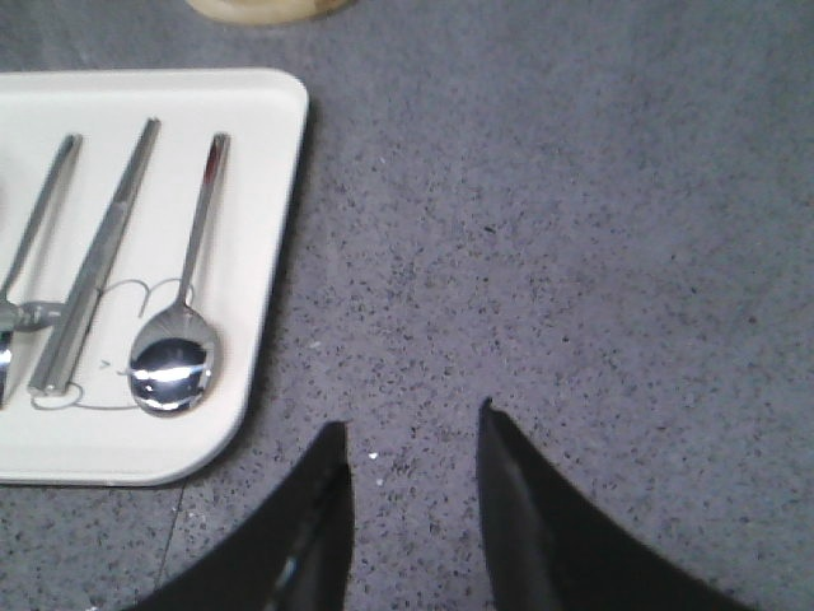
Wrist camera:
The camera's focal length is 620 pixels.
Determine whether the gripper fingers lie to the left or right of the spoon at (176, 349) in image coordinates.
Right
Hey, if I nudge the gripper 60 millimetres forward, are the fingertips going to end up past the tray at (89, 435)?
No
Lateral avoidance of the tray at (89, 435): which direction should the gripper move?
Right
